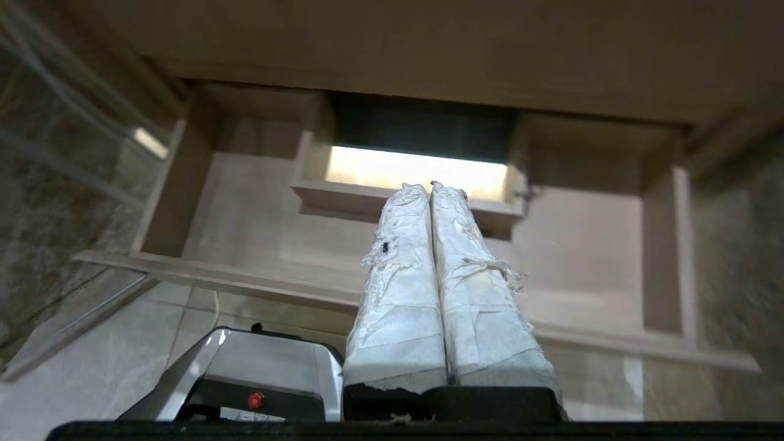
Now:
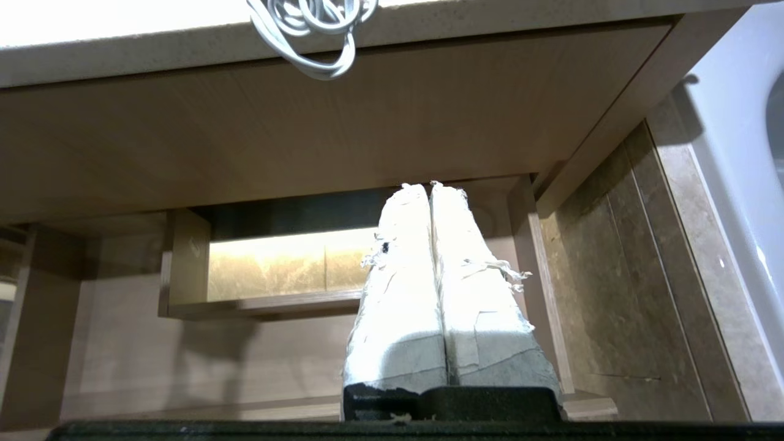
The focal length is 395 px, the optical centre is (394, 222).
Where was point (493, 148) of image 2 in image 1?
[678, 74]
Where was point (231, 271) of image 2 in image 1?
[349, 172]
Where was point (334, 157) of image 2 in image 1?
[514, 50]
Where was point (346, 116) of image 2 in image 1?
out of view
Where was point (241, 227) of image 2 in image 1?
[364, 135]
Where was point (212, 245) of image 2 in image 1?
[335, 145]
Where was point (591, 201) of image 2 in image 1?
[749, 169]
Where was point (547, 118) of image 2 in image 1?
[766, 38]
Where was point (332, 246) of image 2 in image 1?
[449, 171]
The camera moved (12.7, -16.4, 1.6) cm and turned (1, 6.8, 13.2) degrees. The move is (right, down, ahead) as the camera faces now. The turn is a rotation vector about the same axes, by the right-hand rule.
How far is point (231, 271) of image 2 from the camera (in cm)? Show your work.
Same point in image 1: (349, 172)
Lens distortion: small
With the camera's turn undone = (349, 172) rotated by (-1, -6.8, -13.2) degrees = (291, 195)
Shift in y = 195 - 271 = -76 px
Pixels from centre = 195 - 222 = -27 px
Depth = (focal length * move down - pixels from centre * move ahead) / shift = (395 * (-16.4) - (-27) * 1.6) / (-76) = (-6478 - (-43.2)) / (-76) = -6434.8 / (-76) = 84.7 cm
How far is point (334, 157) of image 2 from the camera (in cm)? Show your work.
Same point in image 1: (514, 50)
Lens distortion: small
With the camera's turn undone = (514, 50) rotated by (-1, -6.8, -13.2) degrees = (424, 45)
Shift in y = 45 - 157 = -112 px
Pixels from centre = 45 - 222 = -177 px
Depth = (focal length * move down - pixels from centre * move ahead) / shift = (395 * (-16.4) - (-177) * 1.6) / (-112) = (-6478 - (-283.2)) / (-112) = -6194.8 / (-112) = 55.3 cm
